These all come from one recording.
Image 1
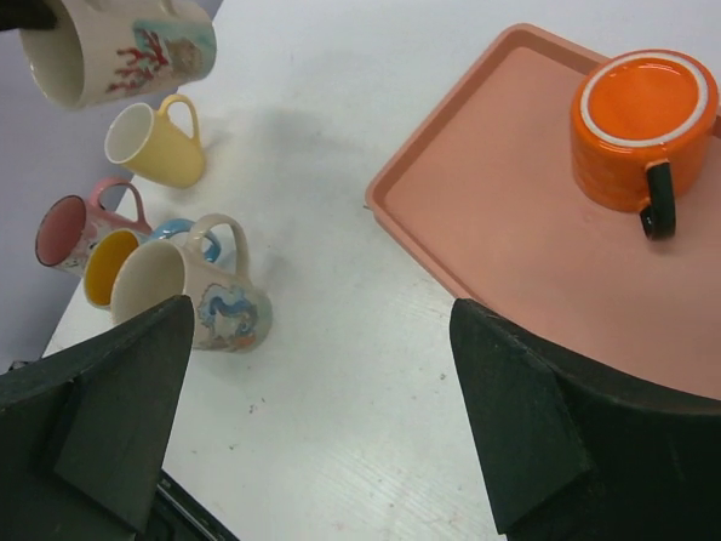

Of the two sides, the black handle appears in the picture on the right.
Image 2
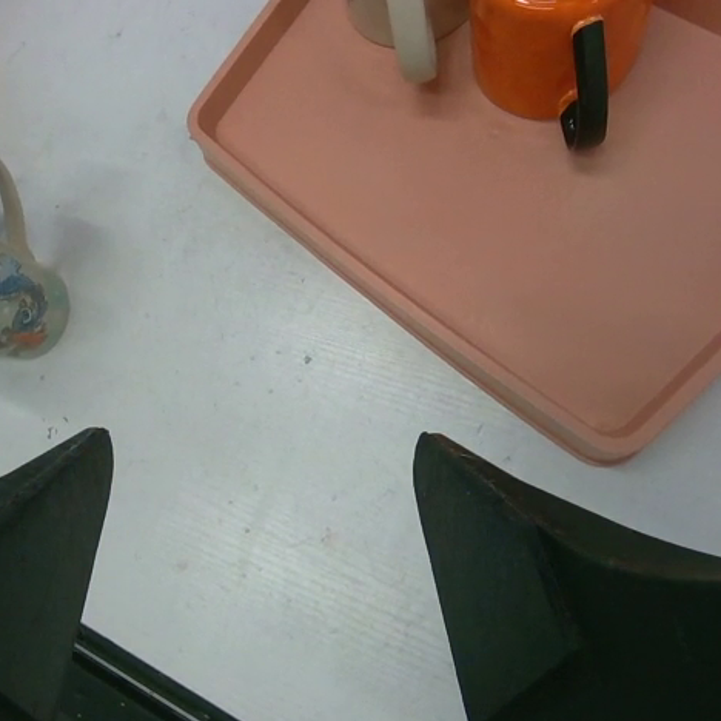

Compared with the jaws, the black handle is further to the right in the image.
